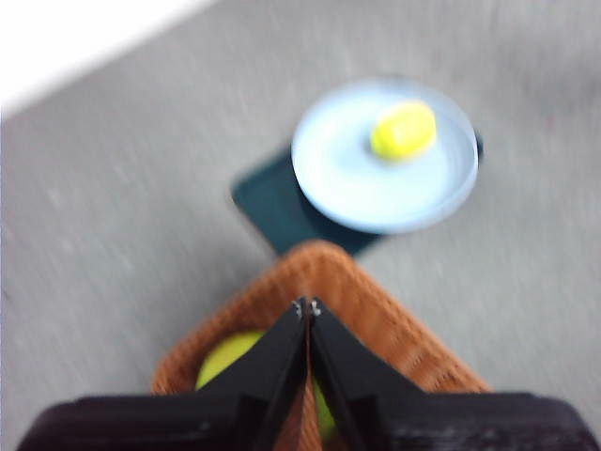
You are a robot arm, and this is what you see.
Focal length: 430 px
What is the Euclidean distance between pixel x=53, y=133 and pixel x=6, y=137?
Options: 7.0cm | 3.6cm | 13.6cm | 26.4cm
7.0cm
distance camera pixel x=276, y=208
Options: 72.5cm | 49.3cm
49.3cm
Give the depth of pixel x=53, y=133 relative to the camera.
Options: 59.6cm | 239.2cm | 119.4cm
59.6cm
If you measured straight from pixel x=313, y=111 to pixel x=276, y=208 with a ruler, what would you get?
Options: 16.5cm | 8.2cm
16.5cm
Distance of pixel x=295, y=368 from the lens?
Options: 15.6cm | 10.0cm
10.0cm
